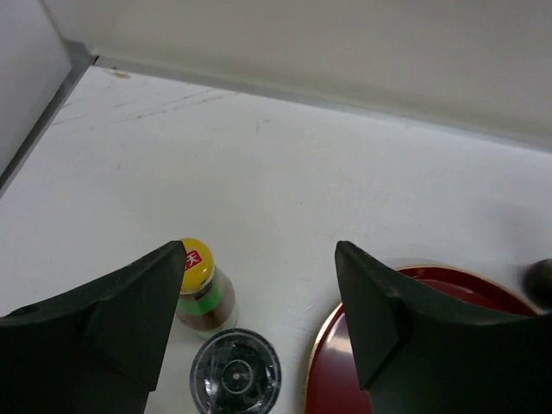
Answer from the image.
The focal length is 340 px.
the point at (514, 90) depth value:
0.45 m.
the point at (311, 246) or the point at (158, 279) in front:
The point at (158, 279).
lens-to-point at (298, 36) distance:
0.45 m.
the point at (156, 82) depth:
0.53 m.
